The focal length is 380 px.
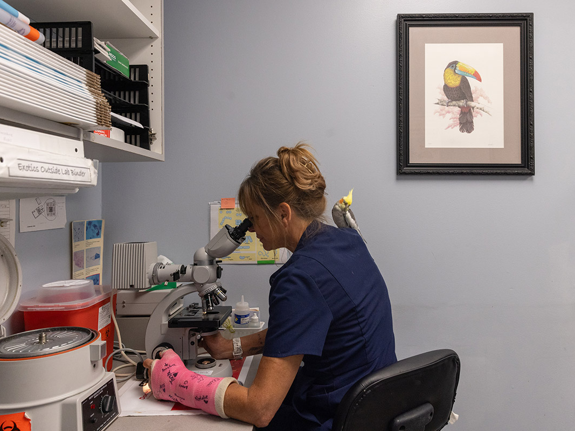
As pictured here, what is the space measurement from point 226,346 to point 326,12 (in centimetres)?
146

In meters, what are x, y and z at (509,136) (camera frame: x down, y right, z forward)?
(-0.35, 0.97, 1.67)

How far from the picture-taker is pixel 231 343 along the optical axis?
4.22 ft

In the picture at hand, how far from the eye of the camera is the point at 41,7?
3.37ft

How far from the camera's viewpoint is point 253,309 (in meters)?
1.65

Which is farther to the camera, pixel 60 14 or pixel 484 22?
pixel 484 22

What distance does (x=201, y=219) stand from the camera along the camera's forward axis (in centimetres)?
173

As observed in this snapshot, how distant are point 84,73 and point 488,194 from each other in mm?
1602

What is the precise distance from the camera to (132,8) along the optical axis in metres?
1.12

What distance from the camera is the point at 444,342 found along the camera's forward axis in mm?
1700

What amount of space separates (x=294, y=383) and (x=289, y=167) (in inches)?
26.7

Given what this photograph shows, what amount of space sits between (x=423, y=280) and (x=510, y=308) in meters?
0.40

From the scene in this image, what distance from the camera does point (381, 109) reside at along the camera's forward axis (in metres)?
1.70

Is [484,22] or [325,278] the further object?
[484,22]

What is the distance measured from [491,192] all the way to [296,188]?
3.41 feet

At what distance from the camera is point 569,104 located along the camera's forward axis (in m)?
1.68

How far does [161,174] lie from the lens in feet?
5.68

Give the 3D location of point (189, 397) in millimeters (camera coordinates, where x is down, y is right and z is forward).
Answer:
(473, -255, 988)

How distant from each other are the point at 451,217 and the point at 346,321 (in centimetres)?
94

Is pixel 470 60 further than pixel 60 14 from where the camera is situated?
Yes

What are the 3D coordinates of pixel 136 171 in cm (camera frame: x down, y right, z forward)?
(-20, -69, 173)
